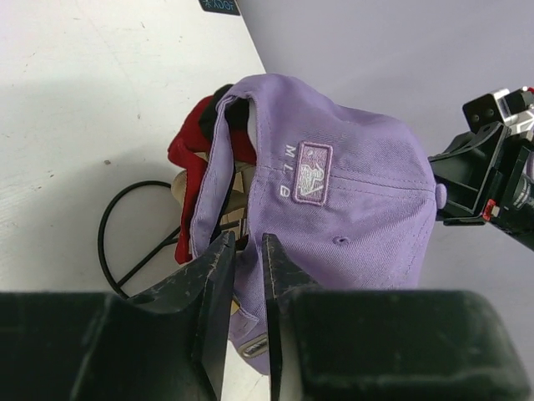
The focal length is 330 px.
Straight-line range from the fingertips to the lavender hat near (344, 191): 2.3 inches.
